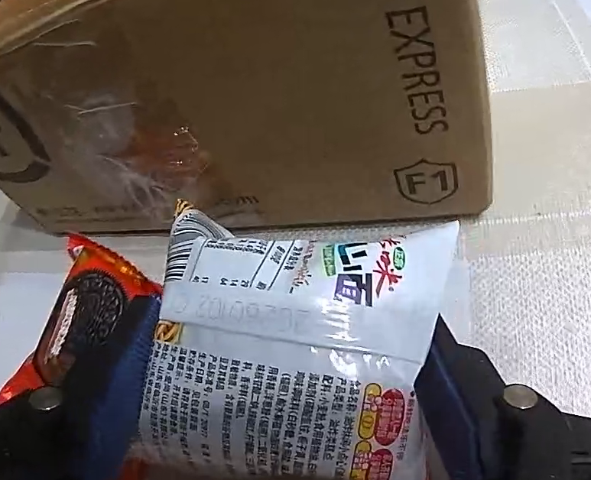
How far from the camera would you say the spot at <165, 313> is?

Roughly 10.4 cm from the viewpoint.

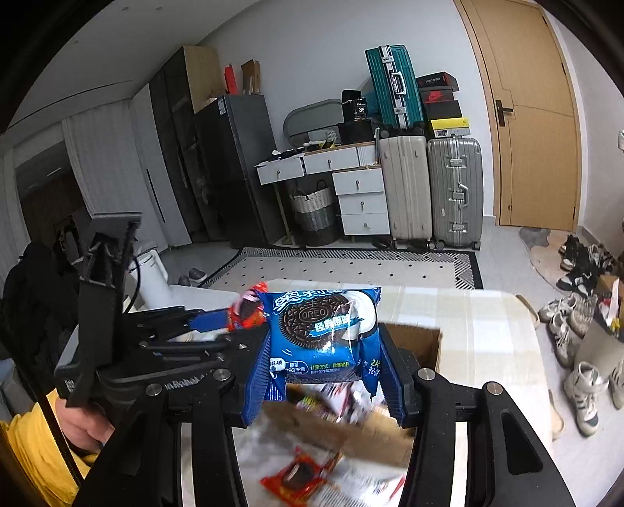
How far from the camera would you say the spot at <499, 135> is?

Roughly 127.4 cm from the viewpoint.

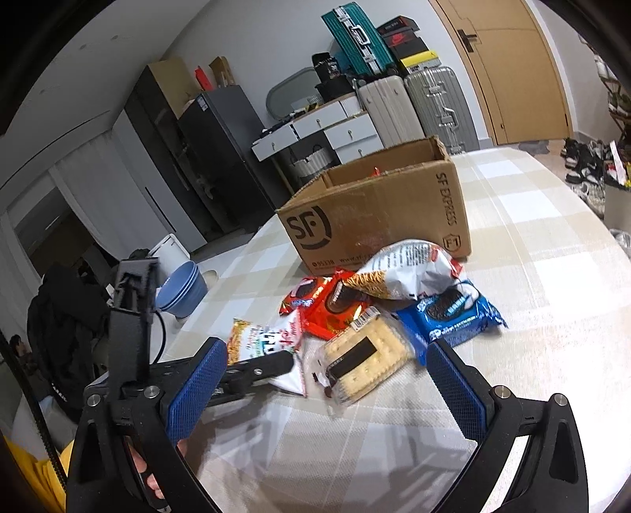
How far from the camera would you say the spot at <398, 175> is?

Roughly 18.8 cm from the viewpoint.

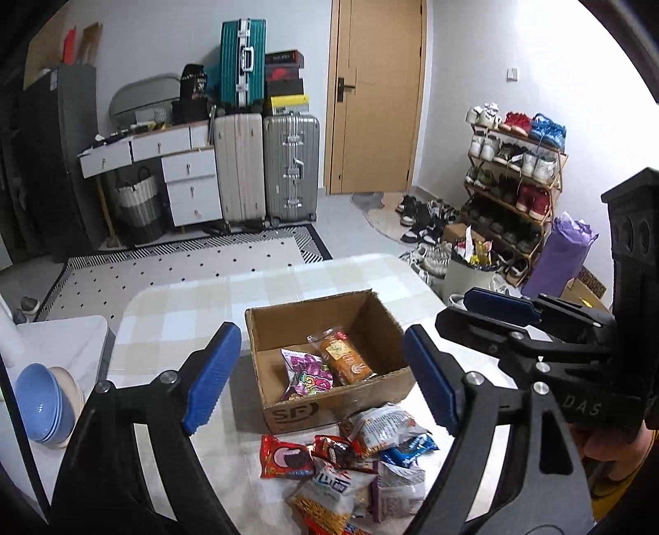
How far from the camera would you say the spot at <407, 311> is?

Roughly 46.9 cm from the viewpoint.

